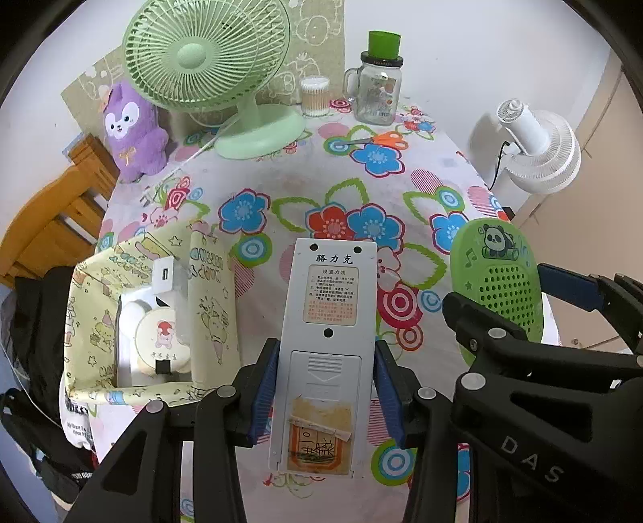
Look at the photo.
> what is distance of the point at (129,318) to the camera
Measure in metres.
It's 0.234 metres away.
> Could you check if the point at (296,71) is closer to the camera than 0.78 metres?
Yes
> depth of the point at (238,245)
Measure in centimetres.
29.8 centimetres, roughly.
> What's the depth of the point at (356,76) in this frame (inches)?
I'd say 13.3 inches.
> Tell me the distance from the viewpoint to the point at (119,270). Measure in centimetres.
21.6 centimetres from the camera.
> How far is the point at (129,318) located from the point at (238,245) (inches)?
It's about 6.9 inches.
